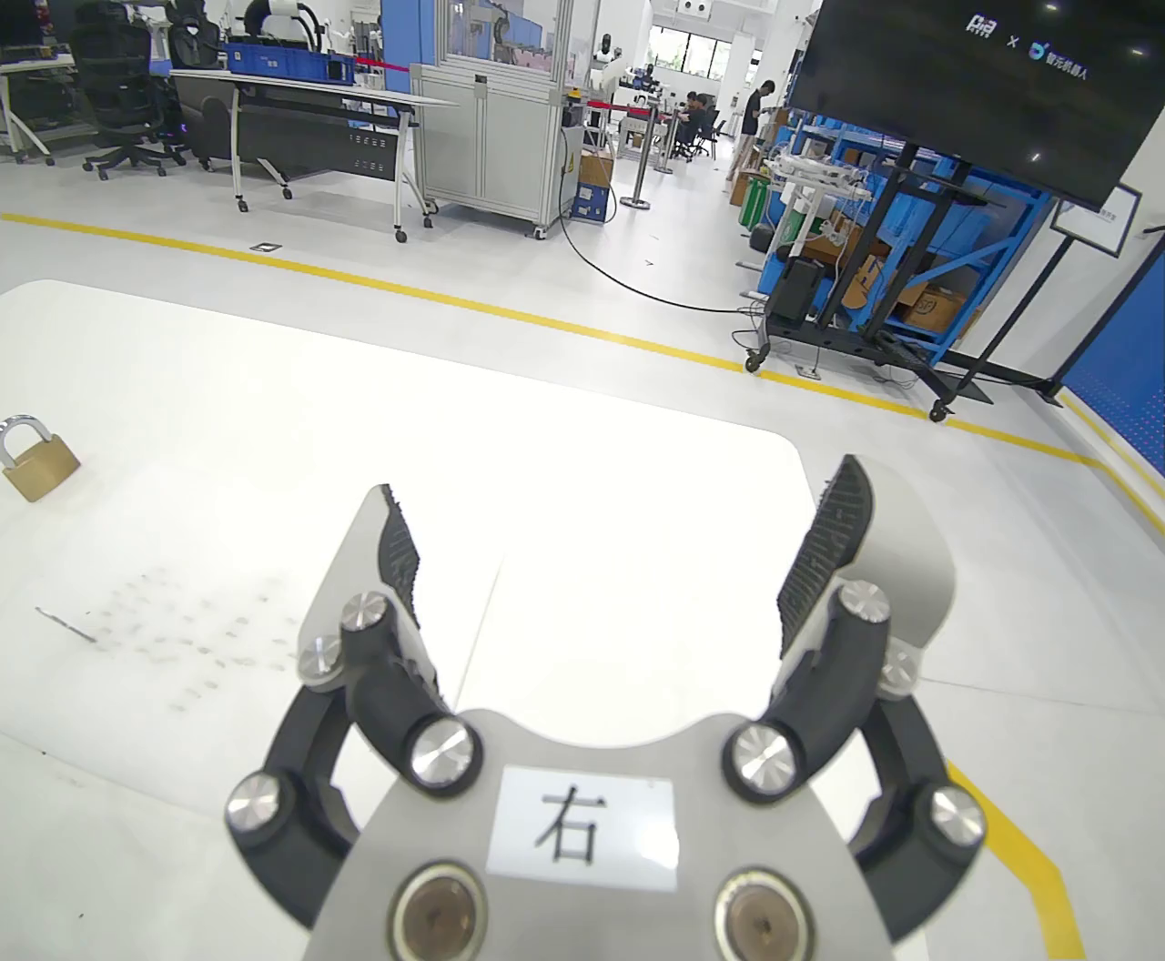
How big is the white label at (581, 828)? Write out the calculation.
True span ≈ 2.2 cm
Endpoints: (494, 821), (678, 837)
Span in pixels = √((678 - 494)² + (837 - 821)²) = 185 px
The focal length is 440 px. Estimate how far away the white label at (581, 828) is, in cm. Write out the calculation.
Distance from the camera = focal length × true span / span in pixels = 440 × 2.2 / 185 = 5.2 cm
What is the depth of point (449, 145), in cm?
283.2
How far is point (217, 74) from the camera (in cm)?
221.0
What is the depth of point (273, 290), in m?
1.965
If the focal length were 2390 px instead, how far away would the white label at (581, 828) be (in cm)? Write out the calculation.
Distance from the camera = focal length × true span / span in pixels = 2390 × 2.2 / 185 = 28.4 cm
